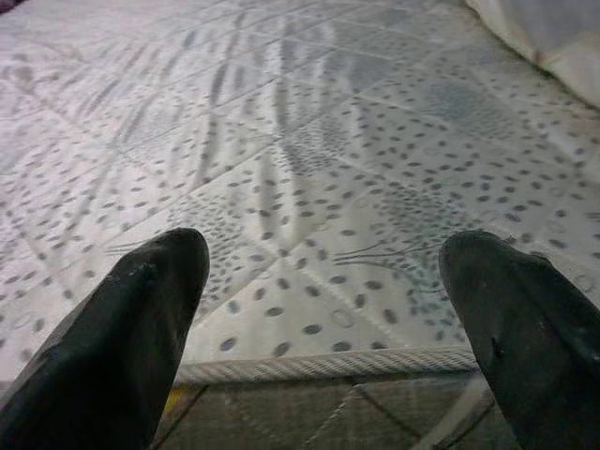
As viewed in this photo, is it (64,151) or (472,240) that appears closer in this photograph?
(472,240)

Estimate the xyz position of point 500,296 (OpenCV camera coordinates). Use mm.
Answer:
(38, 14, 73)

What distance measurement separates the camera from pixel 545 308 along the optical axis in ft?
0.20

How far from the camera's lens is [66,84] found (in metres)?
0.49

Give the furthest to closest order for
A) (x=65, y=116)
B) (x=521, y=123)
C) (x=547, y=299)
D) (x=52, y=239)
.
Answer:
(x=65, y=116) → (x=521, y=123) → (x=52, y=239) → (x=547, y=299)

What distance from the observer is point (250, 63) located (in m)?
0.47

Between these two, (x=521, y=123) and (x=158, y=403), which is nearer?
(x=158, y=403)

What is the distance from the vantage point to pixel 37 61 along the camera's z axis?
576mm

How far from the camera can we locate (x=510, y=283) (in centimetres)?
7.1

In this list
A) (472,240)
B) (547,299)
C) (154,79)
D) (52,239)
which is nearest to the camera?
(547,299)

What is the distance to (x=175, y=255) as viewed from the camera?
0.08m

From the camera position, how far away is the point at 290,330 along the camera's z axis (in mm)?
192

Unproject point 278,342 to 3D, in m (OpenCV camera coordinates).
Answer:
(-0.011, 0.058, 0.188)

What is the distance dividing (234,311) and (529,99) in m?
0.33

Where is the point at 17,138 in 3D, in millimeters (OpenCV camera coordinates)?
(-293, -90, 389)

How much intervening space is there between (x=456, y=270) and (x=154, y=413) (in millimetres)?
74

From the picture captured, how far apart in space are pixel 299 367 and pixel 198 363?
5.0cm

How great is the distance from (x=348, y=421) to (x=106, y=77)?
50.5cm

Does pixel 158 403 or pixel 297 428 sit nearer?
pixel 158 403

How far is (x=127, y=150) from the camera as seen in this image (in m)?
0.34

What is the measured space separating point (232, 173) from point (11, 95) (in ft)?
1.28

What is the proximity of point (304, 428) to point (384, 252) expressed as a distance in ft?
0.33

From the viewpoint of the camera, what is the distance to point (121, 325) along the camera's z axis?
2.39 inches
